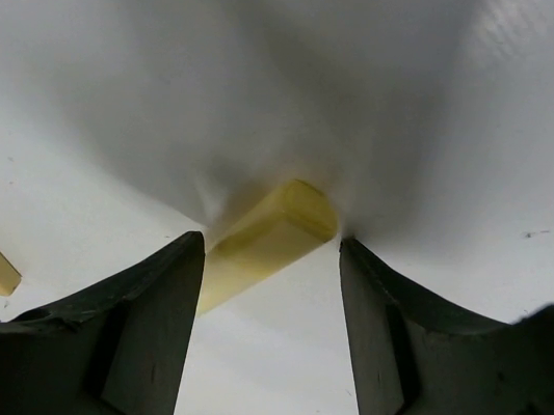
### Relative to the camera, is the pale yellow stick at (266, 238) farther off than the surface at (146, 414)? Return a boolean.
true

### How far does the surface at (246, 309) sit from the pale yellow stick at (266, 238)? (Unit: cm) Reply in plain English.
The segment joining the pale yellow stick at (266, 238) and the surface at (246, 309) has a length of 9.0 centimetres.

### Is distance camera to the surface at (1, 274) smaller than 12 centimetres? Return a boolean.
false

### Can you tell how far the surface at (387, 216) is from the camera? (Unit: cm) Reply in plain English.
The surface at (387, 216) sits 13.5 centimetres from the camera.

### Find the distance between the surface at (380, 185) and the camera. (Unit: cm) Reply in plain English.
From the lens, the surface at (380, 185) is about 12.5 centimetres away.

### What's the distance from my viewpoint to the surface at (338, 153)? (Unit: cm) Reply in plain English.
Measured from the camera, the surface at (338, 153) is 11.9 centimetres away.

